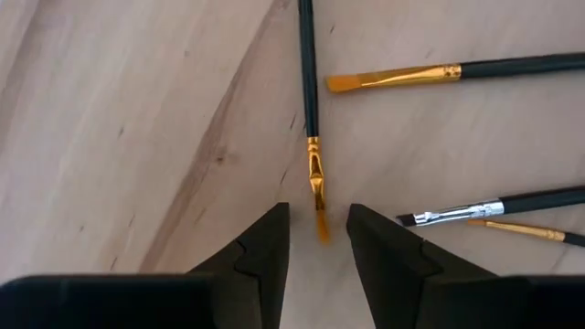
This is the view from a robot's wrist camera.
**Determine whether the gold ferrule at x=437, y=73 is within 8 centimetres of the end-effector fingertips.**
Yes

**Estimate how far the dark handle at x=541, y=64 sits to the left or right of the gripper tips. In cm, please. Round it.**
About 7 centimetres right.

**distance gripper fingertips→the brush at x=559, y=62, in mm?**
Approximately 94 millimetres.

